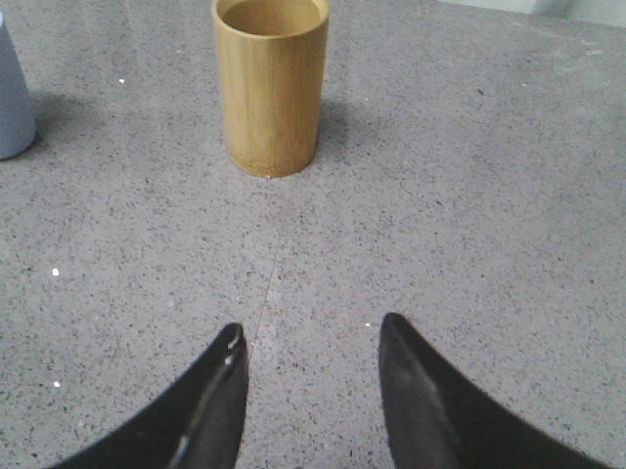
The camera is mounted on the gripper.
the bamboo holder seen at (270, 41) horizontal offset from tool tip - Left by 3.0 centimeters
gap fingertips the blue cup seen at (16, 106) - 36.8 centimeters
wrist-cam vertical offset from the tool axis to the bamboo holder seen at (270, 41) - Up by 7.1 centimeters
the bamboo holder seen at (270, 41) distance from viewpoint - 30.8 centimeters
